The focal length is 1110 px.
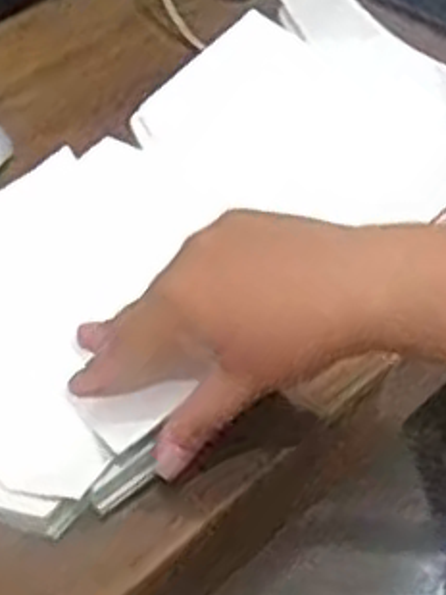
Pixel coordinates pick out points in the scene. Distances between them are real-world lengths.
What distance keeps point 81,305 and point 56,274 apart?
0.024 metres

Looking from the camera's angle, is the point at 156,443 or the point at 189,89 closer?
the point at 156,443

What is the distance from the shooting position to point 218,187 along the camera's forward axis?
59.3 cm

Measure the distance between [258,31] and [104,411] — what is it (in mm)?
249

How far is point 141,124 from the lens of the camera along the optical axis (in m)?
0.615

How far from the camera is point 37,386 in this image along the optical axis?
0.515 m

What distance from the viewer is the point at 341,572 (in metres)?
0.913

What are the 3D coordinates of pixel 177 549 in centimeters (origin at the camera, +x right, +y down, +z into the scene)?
(-2.0, 11.0, 48.0)

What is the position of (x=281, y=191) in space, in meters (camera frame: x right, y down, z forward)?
(0.031, -0.056, 0.587)

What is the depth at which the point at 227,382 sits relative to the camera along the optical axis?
1.525 ft

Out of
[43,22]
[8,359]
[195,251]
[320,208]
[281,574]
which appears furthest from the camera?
[281,574]

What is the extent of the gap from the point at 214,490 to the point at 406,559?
0.467 meters

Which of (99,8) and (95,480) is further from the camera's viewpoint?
(99,8)

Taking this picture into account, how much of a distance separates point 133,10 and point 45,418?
0.300m

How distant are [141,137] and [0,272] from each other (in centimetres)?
11.4

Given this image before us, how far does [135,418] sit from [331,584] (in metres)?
0.468

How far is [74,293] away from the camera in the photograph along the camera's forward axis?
21.50 inches

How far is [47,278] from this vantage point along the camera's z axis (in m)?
0.554

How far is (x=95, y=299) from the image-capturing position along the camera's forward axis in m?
0.542

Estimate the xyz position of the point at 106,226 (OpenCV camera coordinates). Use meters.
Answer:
(-0.060, -0.037, 0.579)

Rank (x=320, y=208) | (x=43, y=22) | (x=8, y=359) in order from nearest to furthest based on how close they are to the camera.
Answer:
1. (x=8, y=359)
2. (x=320, y=208)
3. (x=43, y=22)

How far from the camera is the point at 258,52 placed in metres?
0.628

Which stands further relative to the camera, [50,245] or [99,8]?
[99,8]
